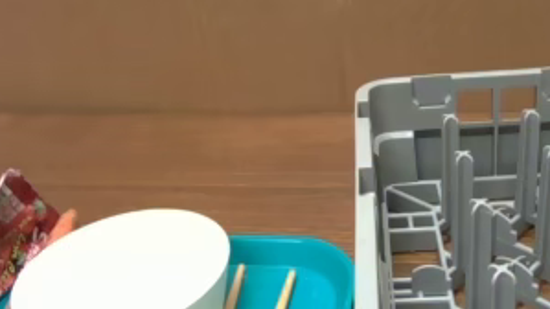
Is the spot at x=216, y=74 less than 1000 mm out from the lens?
Yes.
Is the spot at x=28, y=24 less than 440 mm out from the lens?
No.
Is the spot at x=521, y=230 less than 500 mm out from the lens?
Yes.
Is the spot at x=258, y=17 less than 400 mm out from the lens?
No.
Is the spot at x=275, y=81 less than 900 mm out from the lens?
Yes.
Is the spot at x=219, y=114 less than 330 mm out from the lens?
No.
